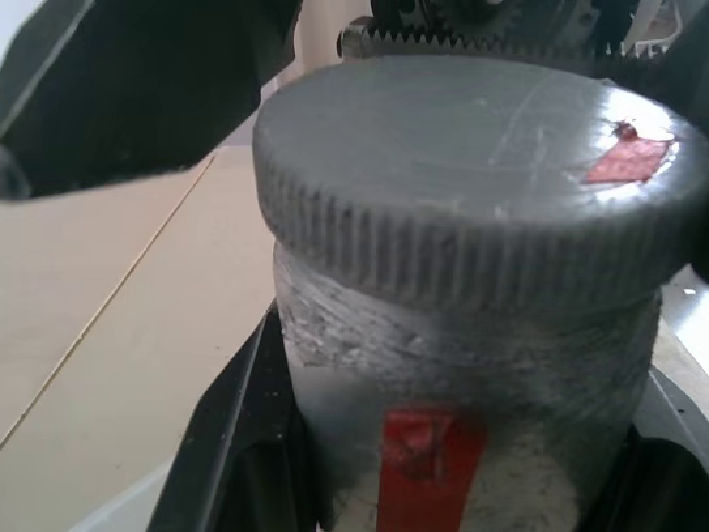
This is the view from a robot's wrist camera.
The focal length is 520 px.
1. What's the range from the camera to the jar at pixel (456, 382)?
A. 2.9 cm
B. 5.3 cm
B.
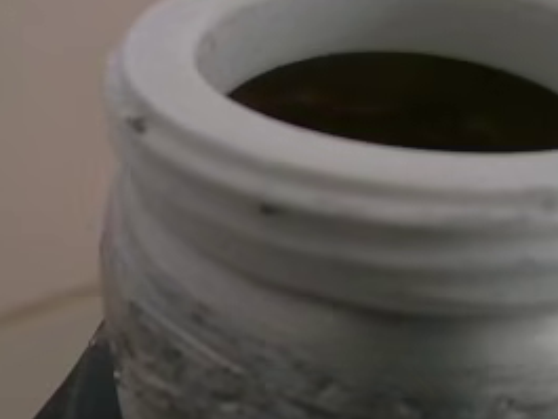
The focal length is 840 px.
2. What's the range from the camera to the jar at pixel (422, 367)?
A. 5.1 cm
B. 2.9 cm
A.
